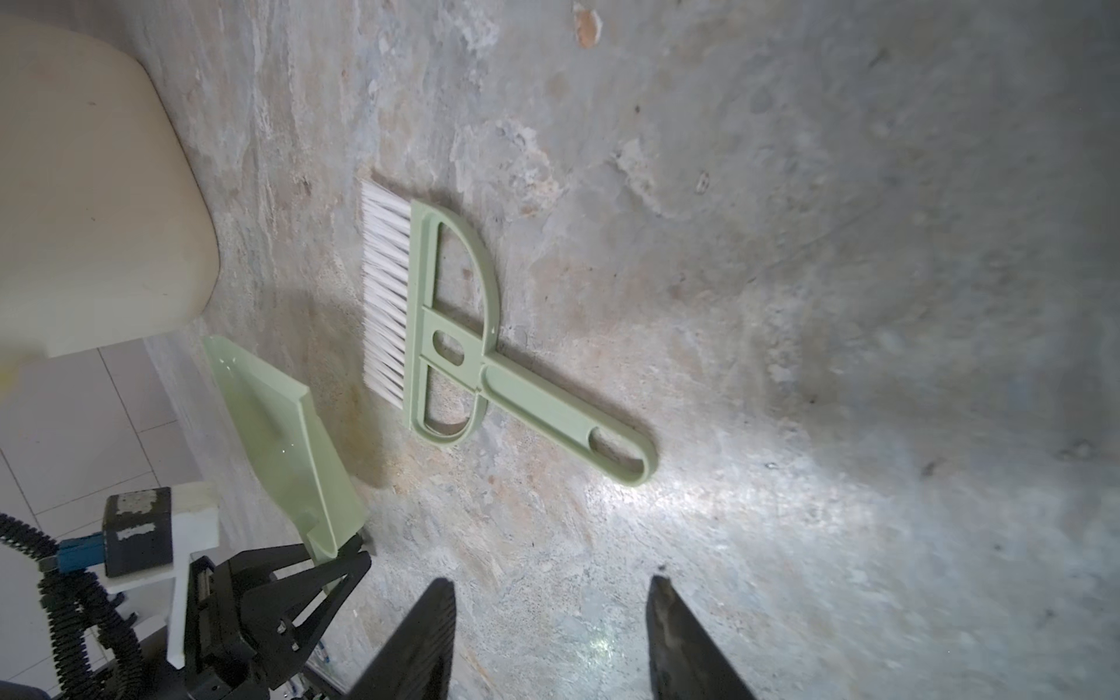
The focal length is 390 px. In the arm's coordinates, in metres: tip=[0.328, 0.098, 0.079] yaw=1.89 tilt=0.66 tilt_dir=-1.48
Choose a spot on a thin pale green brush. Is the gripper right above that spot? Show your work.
Thin pale green brush: at (402, 224)
Where the gripper would land: (641, 479)
Offset right in the picture ≈ -0.121 m
Offset up in the picture ≈ 0.083 m
Picture right, in the arm's axes = (cos(yaw), sin(yaw)) = (cos(1.89), sin(1.89)) = (-0.314, 0.949)
Picture up, in the arm's axes = (-sin(yaw), cos(yaw)) = (-0.949, -0.314)
Move = offset right × picture right + offset up × picture up = -0.121 × (-0.314, 0.949) + 0.083 × (-0.949, -0.314) = (-0.041, -0.141) m
New position = tip + move = (0.328, 0.098) + (-0.041, -0.141) = (0.287, -0.043) m
Distance to move = √((-0.041)² + (-0.141)²) = 0.147 m
Lined up (within 0.02 m)? 0.147 ≥ 0.02, so no
